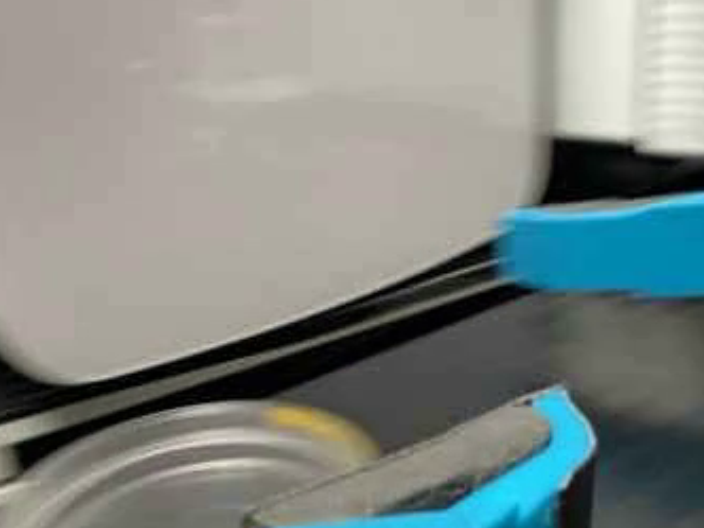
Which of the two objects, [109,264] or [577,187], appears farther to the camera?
[577,187]

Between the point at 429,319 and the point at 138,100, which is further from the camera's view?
the point at 429,319

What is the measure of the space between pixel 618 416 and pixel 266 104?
0.17 meters

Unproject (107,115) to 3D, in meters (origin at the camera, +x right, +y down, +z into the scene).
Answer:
(-0.081, -0.049, 0.330)

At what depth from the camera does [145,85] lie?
336 millimetres

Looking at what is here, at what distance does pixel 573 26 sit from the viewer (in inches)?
18.73

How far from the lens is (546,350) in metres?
0.37

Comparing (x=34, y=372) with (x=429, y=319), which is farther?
(x=429, y=319)

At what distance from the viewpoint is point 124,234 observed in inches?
13.52

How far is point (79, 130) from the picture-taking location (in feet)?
1.07

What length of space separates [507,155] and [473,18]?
7.0cm

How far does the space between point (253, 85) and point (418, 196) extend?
0.330 ft

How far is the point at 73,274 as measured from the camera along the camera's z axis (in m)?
0.33

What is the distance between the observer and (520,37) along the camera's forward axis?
448 mm

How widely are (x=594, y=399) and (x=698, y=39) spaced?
0.21 meters

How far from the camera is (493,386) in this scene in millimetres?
346

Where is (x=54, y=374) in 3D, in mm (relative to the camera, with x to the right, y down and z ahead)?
(-101, 38, 337)

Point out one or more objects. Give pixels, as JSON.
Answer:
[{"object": "dish", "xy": [132, 484]}]
